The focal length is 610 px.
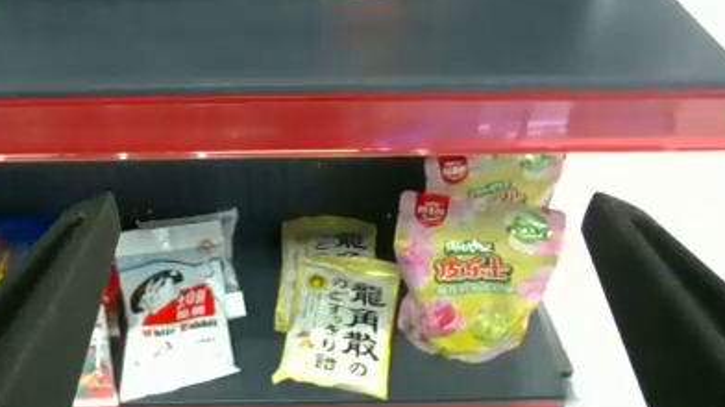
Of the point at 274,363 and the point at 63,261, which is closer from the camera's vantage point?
the point at 63,261

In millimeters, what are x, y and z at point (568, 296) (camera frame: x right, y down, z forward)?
(482, 223, 1474)

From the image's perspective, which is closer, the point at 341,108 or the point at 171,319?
the point at 341,108

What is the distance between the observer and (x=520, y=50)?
438 mm

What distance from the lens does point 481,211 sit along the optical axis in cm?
66.9

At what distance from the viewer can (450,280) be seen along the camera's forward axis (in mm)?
687

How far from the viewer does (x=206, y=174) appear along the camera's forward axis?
2.716ft

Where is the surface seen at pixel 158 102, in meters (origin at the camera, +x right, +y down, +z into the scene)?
(-0.130, -0.064, 0.379)

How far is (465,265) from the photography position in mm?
678

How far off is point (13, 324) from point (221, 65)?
34.8cm

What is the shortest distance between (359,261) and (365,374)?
0.534 feet

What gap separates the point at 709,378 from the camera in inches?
3.49

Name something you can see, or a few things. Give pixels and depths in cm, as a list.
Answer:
- pale green pouch (479, 272): 68.0 cm

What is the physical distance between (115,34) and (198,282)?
38.0 cm

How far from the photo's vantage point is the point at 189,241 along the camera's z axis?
0.788 m

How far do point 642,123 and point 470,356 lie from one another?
0.409m

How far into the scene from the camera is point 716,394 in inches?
3.43
